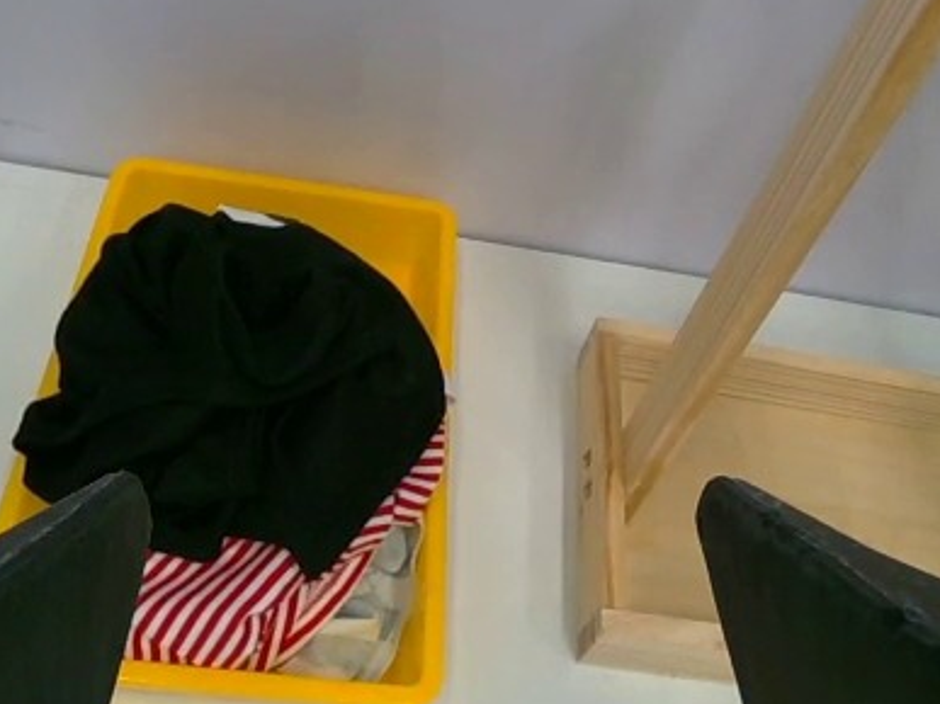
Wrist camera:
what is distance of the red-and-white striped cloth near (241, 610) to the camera 46.6 cm
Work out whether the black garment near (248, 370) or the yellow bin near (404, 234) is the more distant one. the yellow bin
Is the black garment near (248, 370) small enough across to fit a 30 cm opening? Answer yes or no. yes
